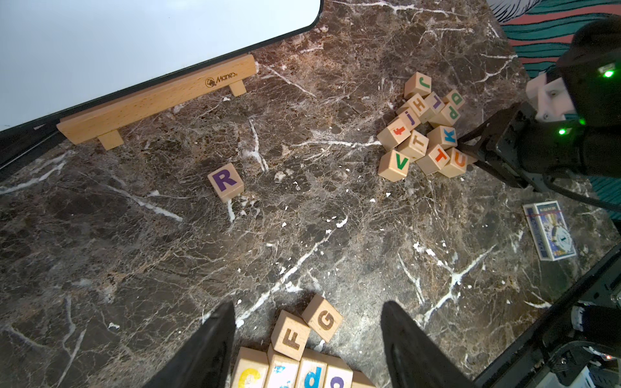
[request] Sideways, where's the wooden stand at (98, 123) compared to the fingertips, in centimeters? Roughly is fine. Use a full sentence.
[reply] Compared with the fingertips, the wooden stand at (98, 123) sits off to the side by 19 cm to the left.
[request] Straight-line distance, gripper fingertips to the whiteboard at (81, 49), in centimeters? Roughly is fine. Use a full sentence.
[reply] The distance separating the whiteboard at (81, 49) from the fingertips is 26 cm.
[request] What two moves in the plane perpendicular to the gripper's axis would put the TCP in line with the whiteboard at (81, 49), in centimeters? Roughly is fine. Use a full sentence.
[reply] To line the gripper up with the whiteboard at (81, 49) in its own frame, it should move 18 cm to the left and 10 cm up.
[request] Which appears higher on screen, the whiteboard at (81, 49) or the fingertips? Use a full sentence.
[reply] In the photo, the whiteboard at (81, 49) appears higher than the fingertips.
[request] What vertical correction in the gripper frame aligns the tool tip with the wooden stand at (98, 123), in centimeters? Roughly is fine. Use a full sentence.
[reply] The gripper's vertical error to the wooden stand at (98, 123), expressed in its own frame, is 5 cm up.
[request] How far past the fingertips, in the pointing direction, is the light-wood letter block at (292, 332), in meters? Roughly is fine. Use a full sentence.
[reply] Looking down the gripper's axis, the fingertips are behind the light-wood letter block at (292, 332) by 0.07 m.
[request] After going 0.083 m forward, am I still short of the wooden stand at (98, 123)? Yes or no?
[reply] yes
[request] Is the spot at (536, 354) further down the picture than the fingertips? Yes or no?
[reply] Yes.
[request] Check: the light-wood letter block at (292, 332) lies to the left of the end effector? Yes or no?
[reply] yes
